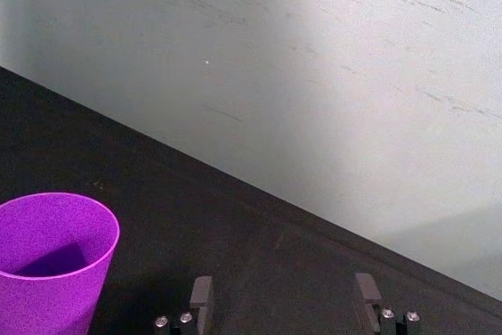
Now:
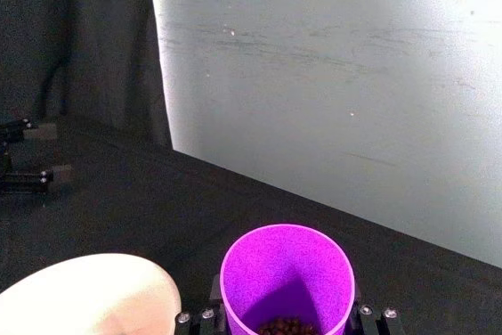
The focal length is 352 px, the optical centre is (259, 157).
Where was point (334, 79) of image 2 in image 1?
[193, 21]
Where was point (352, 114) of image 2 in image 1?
[206, 61]
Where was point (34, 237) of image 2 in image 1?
out of view
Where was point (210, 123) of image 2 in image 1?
[47, 45]
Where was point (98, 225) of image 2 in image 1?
out of view
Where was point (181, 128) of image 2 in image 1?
[7, 45]
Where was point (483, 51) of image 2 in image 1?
[330, 22]
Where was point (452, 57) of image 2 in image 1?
[304, 22]
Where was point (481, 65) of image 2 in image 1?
[326, 35]
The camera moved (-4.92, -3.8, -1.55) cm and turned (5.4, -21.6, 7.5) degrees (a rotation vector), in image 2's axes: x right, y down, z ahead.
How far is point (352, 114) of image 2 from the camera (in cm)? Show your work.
In image 1: (206, 61)
Lens distortion: small
With the camera's turn undone = (206, 61) rotated by (-5.4, 21.6, -7.5) degrees = (330, 94)
Parallax in x = 330 - 352 = -22 px
Pixels from centre = 330 - 259 = 71 px
Depth = (focal length * move right - pixels from centre * move ahead) / parallax = (352 * (-4.92) - 71 * (-1.55)) / (-22) = (-1731.84 - (-110.05)) / (-22) = -1621.79 / (-22) = 73.7 cm
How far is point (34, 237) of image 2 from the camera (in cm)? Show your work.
In image 1: out of view, so can't triangulate
Depth: about 42.6 cm
